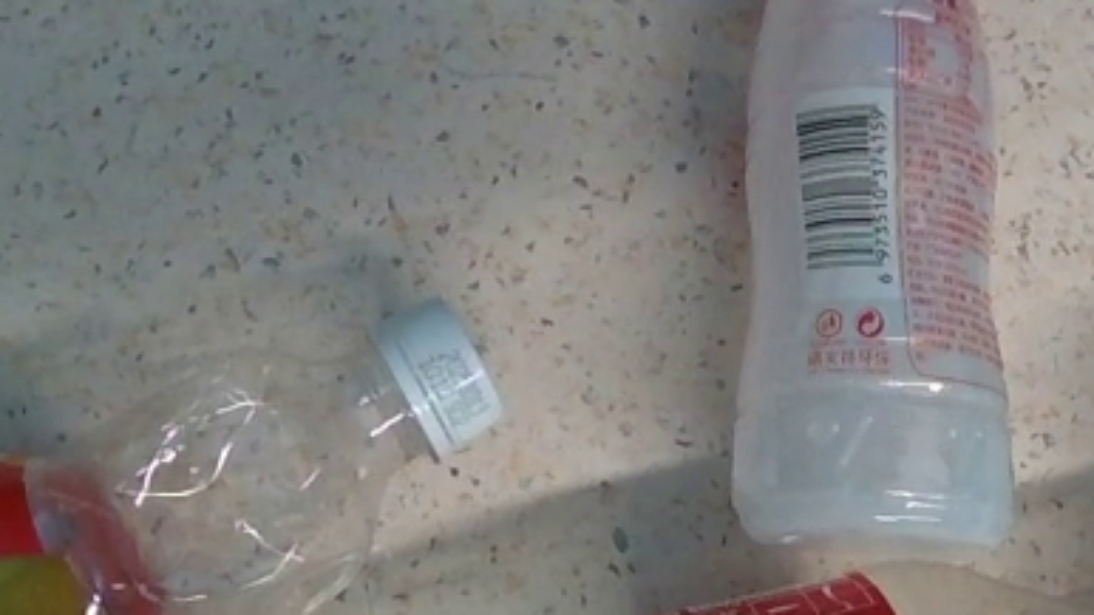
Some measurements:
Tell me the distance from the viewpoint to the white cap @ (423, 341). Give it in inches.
Its depth is about 8.7 inches.
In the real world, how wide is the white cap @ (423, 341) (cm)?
Something like 1.6 centimetres.
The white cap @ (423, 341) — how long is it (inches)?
I make the white cap @ (423, 341) about 1.2 inches.
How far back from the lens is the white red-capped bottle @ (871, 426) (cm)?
Looks like 20.4 centimetres.
